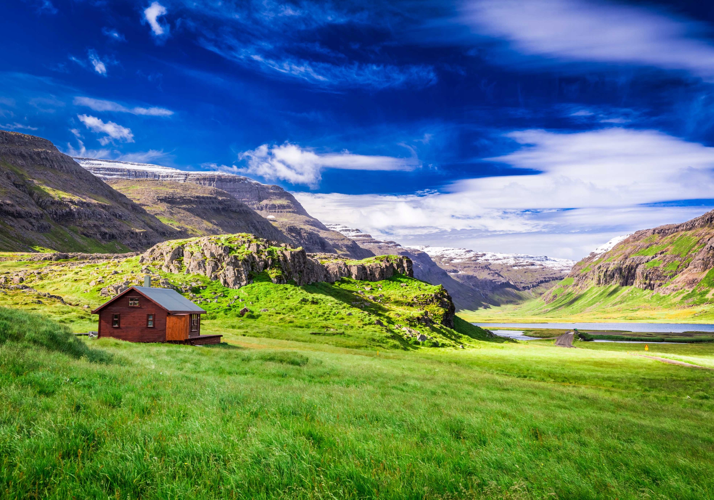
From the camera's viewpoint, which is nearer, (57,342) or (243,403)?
(243,403)

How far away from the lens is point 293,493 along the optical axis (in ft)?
17.7

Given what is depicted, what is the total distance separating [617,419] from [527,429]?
9081mm

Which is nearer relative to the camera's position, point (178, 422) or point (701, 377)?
point (178, 422)

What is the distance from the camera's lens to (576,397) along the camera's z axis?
2548 centimetres

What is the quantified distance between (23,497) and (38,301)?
2828 inches

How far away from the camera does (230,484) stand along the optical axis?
18.4ft

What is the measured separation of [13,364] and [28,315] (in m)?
14.3

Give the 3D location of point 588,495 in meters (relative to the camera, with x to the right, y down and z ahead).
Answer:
(4.22, 4.48, 6.61)

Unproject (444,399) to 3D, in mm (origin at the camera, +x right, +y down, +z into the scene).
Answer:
(4477, 7627, 18406)

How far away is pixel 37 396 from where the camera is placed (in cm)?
912

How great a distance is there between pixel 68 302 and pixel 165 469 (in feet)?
254

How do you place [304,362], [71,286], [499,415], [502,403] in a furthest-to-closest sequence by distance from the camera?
[71,286]
[304,362]
[502,403]
[499,415]

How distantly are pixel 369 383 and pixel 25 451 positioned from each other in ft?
63.2

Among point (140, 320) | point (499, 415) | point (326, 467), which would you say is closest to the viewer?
point (326, 467)

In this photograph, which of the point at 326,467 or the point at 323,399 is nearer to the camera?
the point at 326,467

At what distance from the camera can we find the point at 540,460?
8.47 metres

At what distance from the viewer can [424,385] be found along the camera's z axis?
24094mm

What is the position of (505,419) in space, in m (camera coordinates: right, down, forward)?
(5.32, 6.08, 12.98)

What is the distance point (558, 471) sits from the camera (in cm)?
742

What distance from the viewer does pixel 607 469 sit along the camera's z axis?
816 cm

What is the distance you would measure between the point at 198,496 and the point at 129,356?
22974 millimetres

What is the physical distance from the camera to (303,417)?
962 centimetres
